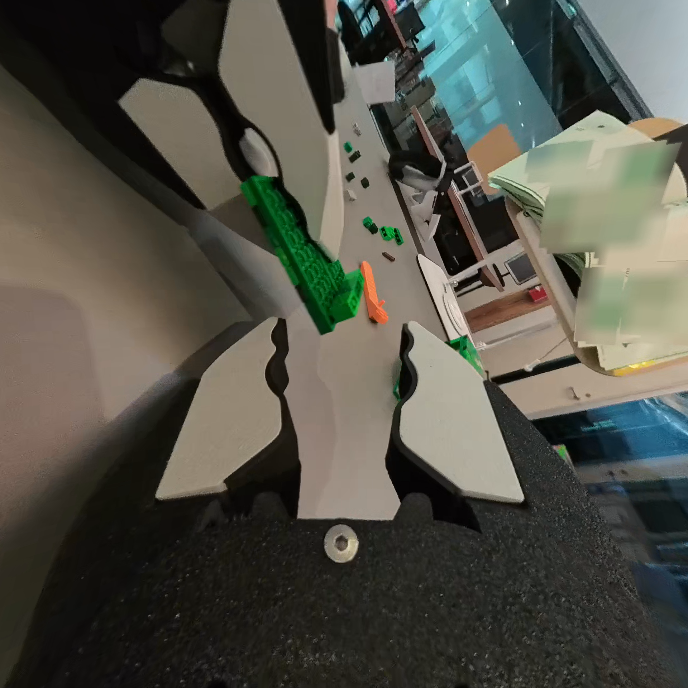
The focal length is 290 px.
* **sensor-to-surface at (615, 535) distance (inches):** 121.3
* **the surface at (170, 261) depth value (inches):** 5.2
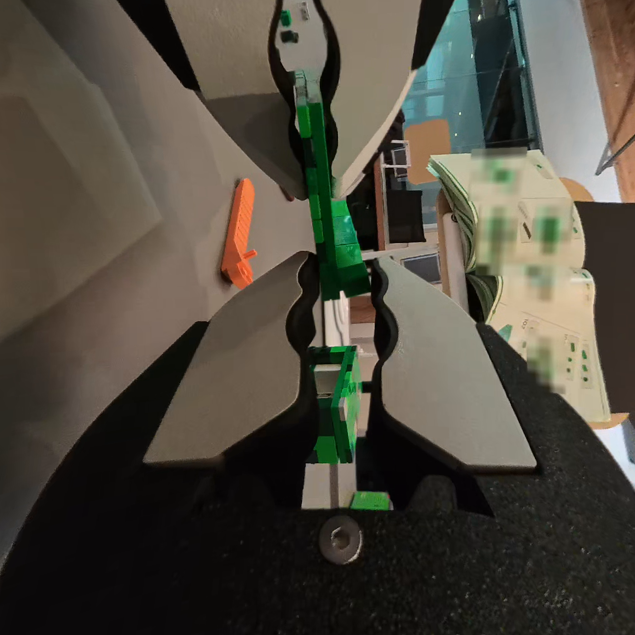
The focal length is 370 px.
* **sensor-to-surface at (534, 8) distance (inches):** 149.3
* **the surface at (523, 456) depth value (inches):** 2.5
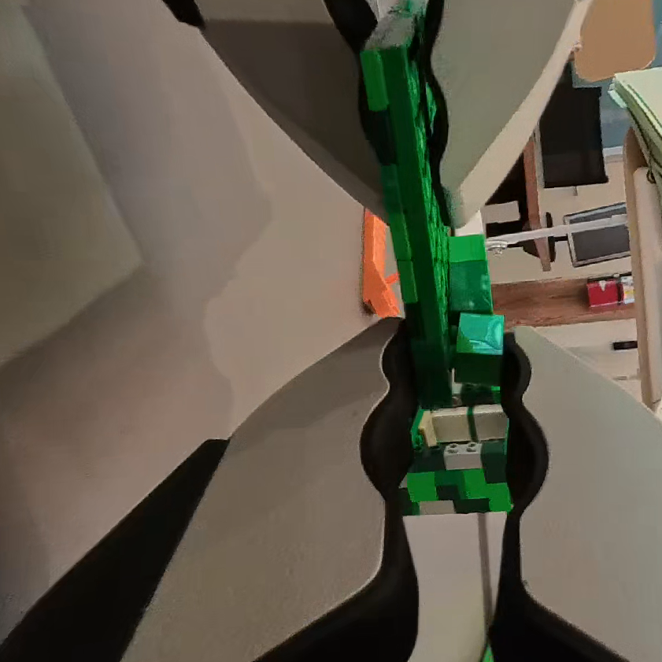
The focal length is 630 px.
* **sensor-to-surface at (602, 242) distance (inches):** 110.7
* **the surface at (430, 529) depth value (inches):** 14.1
